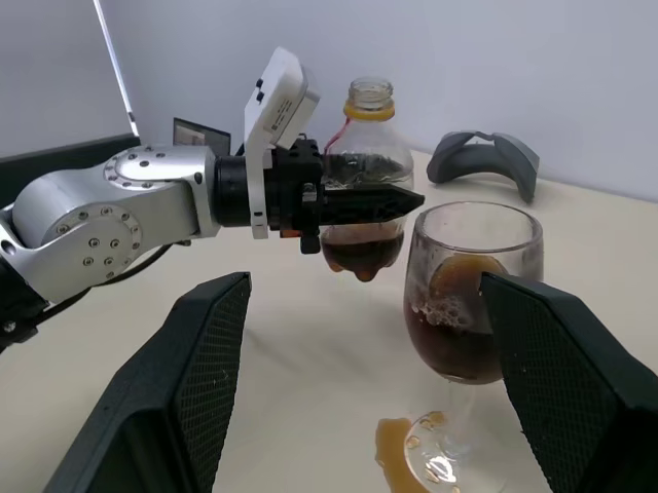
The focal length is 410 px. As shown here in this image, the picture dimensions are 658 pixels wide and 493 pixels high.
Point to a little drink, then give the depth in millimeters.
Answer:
(360, 255), 301 millimeters

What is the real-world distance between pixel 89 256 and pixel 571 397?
0.234 meters

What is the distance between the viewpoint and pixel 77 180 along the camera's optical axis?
0.230 meters

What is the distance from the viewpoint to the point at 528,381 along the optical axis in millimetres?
81

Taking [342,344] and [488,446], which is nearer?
[488,446]

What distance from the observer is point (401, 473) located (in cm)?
24.9

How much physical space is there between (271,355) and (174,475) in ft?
0.956

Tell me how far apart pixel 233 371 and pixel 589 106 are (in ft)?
2.123

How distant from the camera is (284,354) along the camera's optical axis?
0.347 meters

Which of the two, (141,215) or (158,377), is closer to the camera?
(158,377)

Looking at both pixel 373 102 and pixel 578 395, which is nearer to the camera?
pixel 578 395

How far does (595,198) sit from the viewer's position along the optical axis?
53.8 centimetres

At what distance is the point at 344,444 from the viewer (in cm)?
27.0

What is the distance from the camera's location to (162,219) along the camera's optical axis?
9.71 inches

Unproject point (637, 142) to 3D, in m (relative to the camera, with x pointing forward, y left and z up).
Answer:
(0.531, -0.414, 0.138)

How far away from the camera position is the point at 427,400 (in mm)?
292

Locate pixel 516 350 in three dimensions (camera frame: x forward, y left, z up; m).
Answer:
(0.086, -0.041, -0.022)
